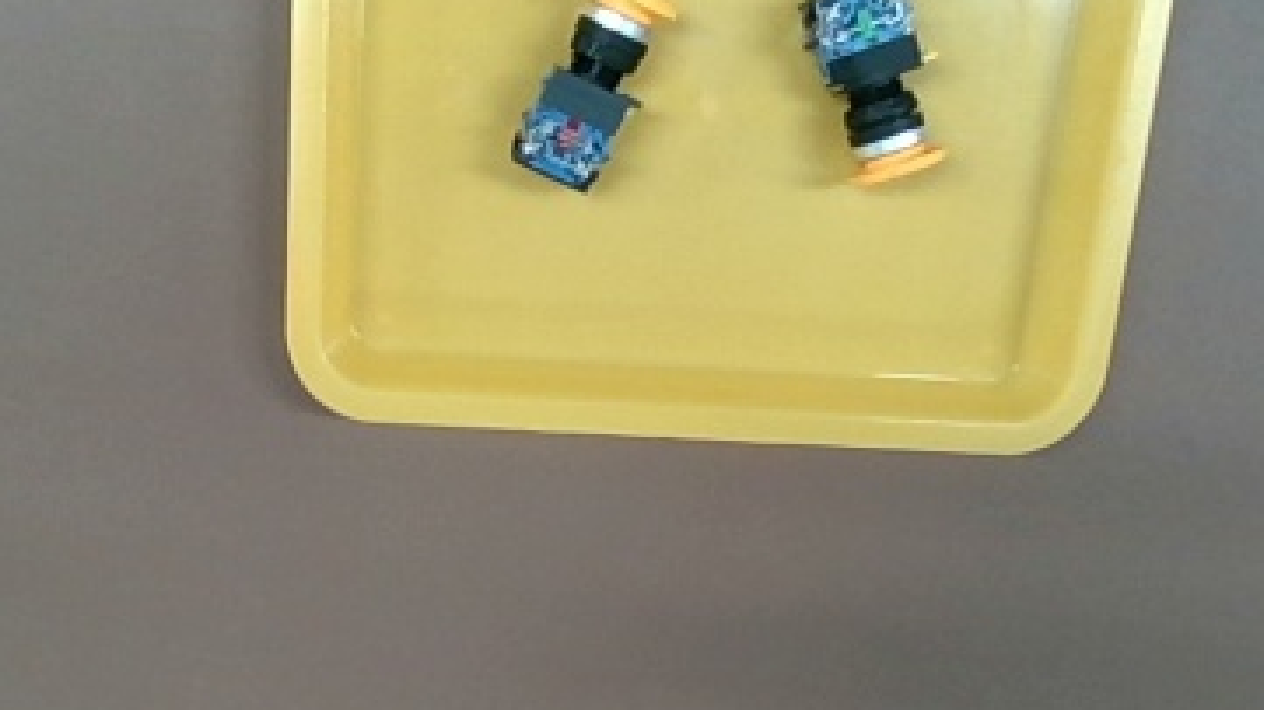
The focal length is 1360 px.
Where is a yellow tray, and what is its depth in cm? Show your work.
Position in the image: (733, 292)
Opposite edges: (295, 65), (1149, 107)
Span in pixels = √((1149 - 295)² + (107 - 65)²) = 855 px
Physical span ≈ 33.4 cm
Distance = focal length × physical span / span in pixels = 1360 × 33.4 / 855 = 53.1 cm
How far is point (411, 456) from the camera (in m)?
0.590
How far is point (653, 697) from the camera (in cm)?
61.8
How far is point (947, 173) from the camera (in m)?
0.556
